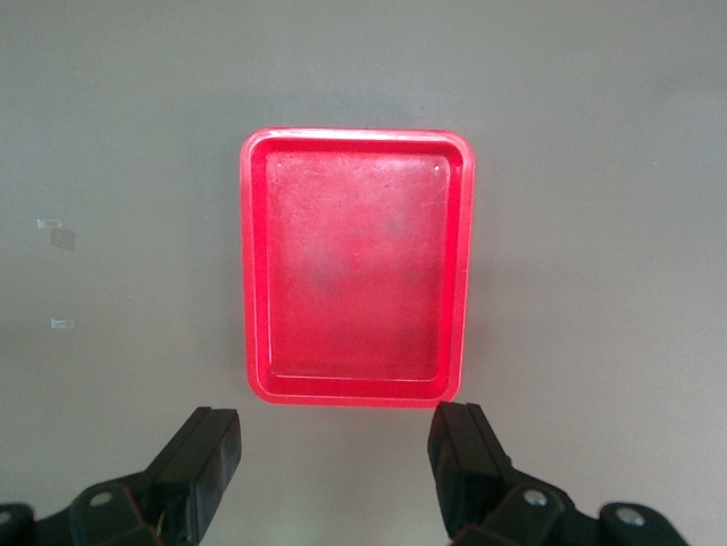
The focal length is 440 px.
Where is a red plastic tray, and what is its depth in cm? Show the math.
Position in the image: (357, 215)
Endpoints: (353, 404), (358, 130)
Apparent size = √((358 − 353)² + (404 − 130)²) = 274 px
Physical size ≈ 32.9 cm
Distance = focal length × physical size / apparent size = 440 × 32.9 / 274 = 52.8 cm
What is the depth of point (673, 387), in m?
0.57
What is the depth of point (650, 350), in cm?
55.7
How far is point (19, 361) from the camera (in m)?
0.58
